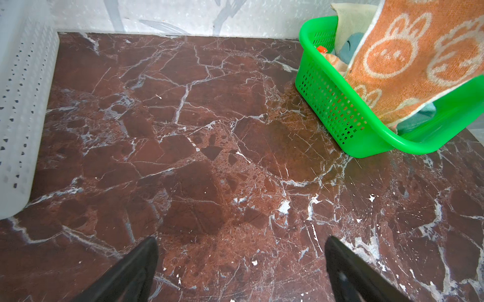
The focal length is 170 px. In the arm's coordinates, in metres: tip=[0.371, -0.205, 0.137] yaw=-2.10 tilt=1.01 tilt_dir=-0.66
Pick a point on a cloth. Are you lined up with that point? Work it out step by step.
Cloth: at (419, 54)
Spot straight below the gripper: (217, 253)
Error right in the picture ≈ 0.236 m
Error up in the picture ≈ 0.208 m
Picture right, in the arm's axes = (cos(yaw), sin(yaw)) = (cos(-2.10), sin(-2.10)) = (-0.505, -0.863)
Picture up, in the arm's axes = (-sin(yaw), cos(yaw)) = (0.863, -0.505)
Move = error right × picture right + error up × picture up = 0.236 × (-0.505, -0.863) + 0.208 × (0.863, -0.505) = (0.060, -0.309) m
Target = tip + move = (0.371, -0.205) + (0.060, -0.309) = (0.431, -0.514) m
Length of the move = √(0.060² + (-0.309)²) = 0.315 m
Lined up (within 0.02 m)? 0.315 ≥ 0.02, so no
